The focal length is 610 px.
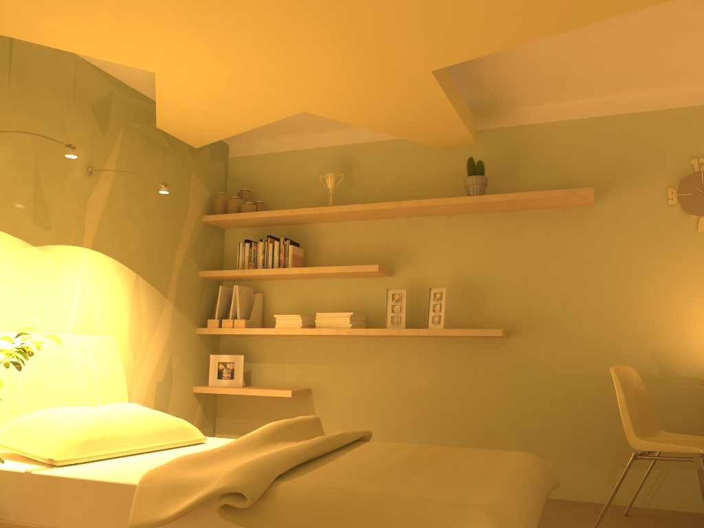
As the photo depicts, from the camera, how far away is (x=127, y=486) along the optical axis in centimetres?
203

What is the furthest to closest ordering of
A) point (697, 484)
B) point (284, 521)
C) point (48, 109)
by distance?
point (697, 484), point (48, 109), point (284, 521)

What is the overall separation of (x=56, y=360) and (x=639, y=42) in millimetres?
3295

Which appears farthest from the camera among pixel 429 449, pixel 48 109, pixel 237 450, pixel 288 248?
pixel 288 248

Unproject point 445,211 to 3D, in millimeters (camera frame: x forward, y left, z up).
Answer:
(3920, -599, 338)

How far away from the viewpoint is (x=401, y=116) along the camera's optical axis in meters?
3.45

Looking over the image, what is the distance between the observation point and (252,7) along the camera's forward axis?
2.38 m

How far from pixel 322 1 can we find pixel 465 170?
6.39 feet

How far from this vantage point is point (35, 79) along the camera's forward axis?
120 inches

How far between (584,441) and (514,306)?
88cm

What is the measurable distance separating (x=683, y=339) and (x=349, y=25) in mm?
2535

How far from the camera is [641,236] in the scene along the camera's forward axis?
11.8 ft

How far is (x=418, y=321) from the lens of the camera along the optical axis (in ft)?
13.1

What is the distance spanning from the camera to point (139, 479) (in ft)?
6.85

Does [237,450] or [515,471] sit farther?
[237,450]

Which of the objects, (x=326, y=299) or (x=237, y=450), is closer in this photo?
(x=237, y=450)

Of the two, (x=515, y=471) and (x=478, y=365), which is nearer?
(x=515, y=471)

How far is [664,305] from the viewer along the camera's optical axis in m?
3.50

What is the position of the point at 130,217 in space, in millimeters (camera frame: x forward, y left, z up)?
(3665, 1329, 279)

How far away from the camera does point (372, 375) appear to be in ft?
13.3

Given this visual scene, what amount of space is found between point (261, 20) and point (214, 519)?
73.8 inches

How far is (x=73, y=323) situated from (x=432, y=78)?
224 cm

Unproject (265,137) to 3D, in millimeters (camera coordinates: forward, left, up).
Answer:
(4553, 650, 942)
